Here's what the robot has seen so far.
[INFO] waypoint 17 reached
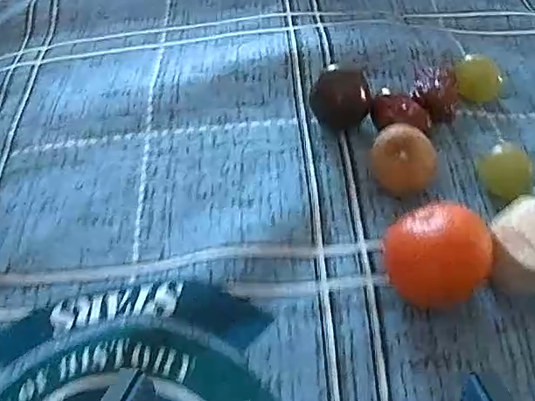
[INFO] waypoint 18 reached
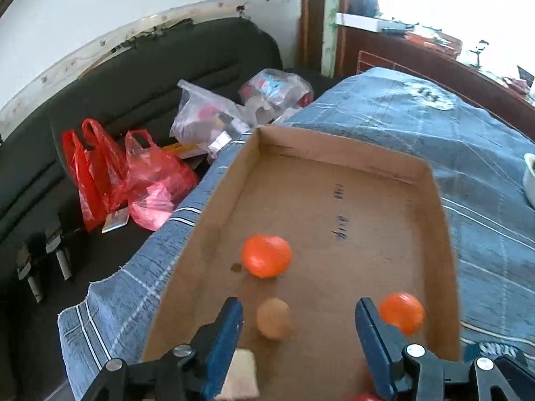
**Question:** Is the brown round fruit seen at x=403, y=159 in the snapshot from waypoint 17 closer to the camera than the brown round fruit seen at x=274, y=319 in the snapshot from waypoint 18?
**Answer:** Nope.

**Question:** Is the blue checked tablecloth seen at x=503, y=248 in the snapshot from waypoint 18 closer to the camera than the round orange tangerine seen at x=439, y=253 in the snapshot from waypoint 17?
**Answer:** Nope.

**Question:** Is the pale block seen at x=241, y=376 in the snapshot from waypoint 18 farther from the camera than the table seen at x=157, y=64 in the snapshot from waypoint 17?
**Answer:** Nope.

